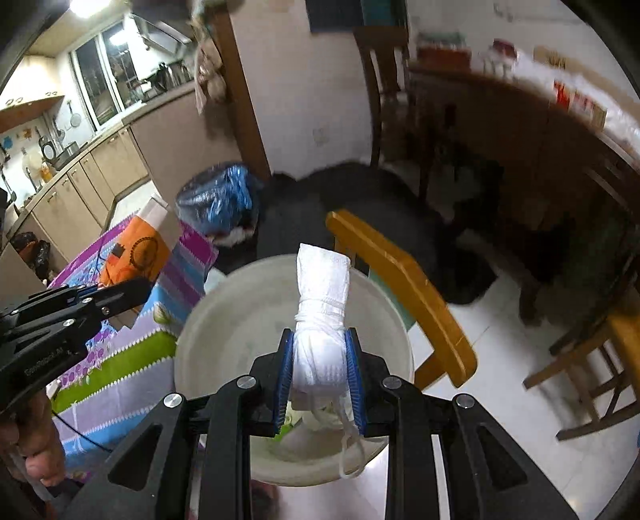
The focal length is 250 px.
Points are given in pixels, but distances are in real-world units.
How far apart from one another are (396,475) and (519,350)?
939 millimetres

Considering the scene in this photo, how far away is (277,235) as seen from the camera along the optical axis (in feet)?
2.90

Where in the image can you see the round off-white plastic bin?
(224, 320)

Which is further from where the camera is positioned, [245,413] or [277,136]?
[277,136]

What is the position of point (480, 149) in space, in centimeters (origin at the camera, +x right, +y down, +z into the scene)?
(36.4, -28.0, 41.6)

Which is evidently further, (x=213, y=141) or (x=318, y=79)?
(x=213, y=141)

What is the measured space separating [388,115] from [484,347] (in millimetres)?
1224

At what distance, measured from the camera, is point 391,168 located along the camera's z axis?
54.92 inches

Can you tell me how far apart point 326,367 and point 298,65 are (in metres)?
1.22

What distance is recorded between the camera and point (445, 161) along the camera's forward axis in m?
1.23

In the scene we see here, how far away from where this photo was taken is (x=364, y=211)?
0.94 meters

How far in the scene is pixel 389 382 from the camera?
0.259 feet

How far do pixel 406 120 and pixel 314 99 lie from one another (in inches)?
18.95

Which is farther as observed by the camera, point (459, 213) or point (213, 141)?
point (213, 141)

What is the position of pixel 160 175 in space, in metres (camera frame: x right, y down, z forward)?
(-0.861, -0.527, 1.055)

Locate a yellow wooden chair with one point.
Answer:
(404, 288)

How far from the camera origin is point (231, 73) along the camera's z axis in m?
0.71

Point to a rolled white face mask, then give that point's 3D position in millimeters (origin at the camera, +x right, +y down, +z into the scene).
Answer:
[322,315], at (1, 21, 122)

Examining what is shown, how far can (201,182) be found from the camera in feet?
3.59

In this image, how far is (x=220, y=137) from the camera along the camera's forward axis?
1118 mm
